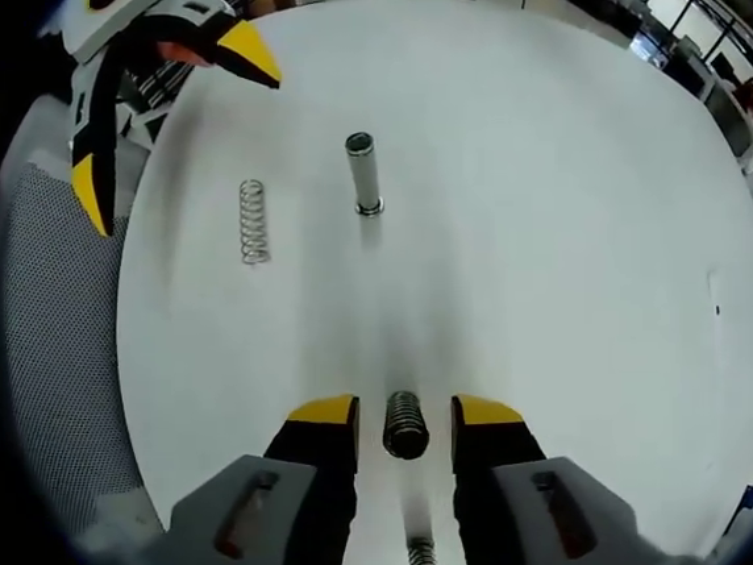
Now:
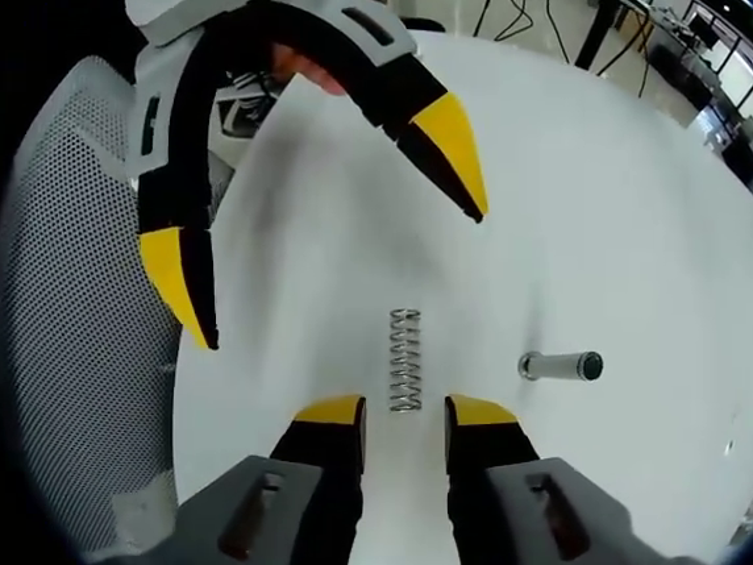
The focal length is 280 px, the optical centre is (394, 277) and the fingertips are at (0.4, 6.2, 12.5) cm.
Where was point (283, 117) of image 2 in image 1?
[184, 101]
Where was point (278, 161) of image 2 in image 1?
[183, 137]
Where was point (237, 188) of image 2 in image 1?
[151, 167]
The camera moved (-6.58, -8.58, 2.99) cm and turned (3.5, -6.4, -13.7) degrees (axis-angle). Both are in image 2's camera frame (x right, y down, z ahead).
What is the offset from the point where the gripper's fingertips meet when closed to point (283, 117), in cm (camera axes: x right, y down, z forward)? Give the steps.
Same point in image 1: (184, 101)
Lens distortion: too large to triangulate
Depth by eye ≈ 19.7 cm
Right of the camera ≈ -9.4 cm
Down from the camera ≈ -13.7 cm
Offset = (right, down, depth) − fingertips = (-9.4, -13.7, 19.7) − (0.4, 6.2, 12.5) = (-9.8, -19.9, 7.2) cm
Would closing now pinch that exact spot? no
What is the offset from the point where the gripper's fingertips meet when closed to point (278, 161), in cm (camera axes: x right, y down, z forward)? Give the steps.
Same point in image 1: (183, 137)
Lens distortion: too large to triangulate
Depth by eye ≈ 18.1 cm
Right of the camera ≈ -8.5 cm
Down from the camera ≈ -8.6 cm
Offset = (right, down, depth) − fingertips = (-8.5, -8.6, 18.1) − (0.4, 6.2, 12.5) = (-8.9, -14.8, 5.6) cm
Would closing now pinch that exact spot? no
